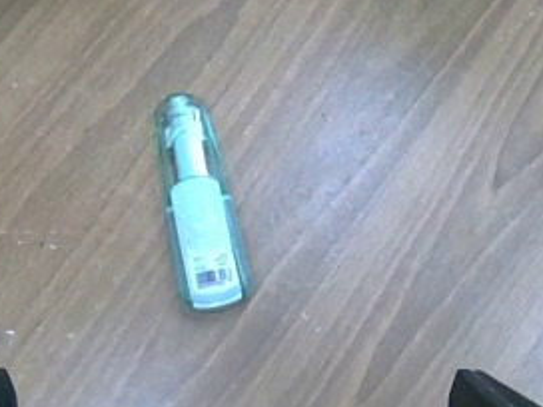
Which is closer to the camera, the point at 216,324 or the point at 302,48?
the point at 216,324

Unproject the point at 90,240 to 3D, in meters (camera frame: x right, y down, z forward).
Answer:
(-0.070, 0.015, 0.303)

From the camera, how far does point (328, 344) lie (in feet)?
0.961

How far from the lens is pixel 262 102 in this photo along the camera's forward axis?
1.051ft

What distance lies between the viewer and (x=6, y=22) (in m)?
0.329

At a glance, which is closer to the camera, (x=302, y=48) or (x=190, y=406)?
(x=190, y=406)

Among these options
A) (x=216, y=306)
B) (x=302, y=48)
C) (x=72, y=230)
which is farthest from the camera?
(x=302, y=48)

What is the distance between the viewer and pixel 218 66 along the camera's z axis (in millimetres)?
325

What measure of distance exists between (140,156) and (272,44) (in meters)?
0.071

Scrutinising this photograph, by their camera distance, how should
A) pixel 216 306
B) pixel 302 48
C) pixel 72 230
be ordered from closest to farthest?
1. pixel 216 306
2. pixel 72 230
3. pixel 302 48

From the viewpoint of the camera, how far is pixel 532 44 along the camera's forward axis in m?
0.329

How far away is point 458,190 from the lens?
0.311 metres

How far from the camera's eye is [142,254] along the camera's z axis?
302 mm

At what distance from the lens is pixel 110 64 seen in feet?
1.064

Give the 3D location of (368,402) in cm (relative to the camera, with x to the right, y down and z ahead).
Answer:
(3.6, 7.4, 28.7)

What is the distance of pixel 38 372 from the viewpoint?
0.288 m

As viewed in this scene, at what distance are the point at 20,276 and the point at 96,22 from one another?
0.109 m

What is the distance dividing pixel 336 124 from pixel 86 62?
0.104 metres

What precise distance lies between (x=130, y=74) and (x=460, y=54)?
5.28 inches

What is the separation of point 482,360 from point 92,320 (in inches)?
5.85

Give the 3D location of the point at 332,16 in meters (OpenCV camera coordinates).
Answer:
(0.025, -0.076, 0.332)

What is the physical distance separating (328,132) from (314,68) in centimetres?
2.8
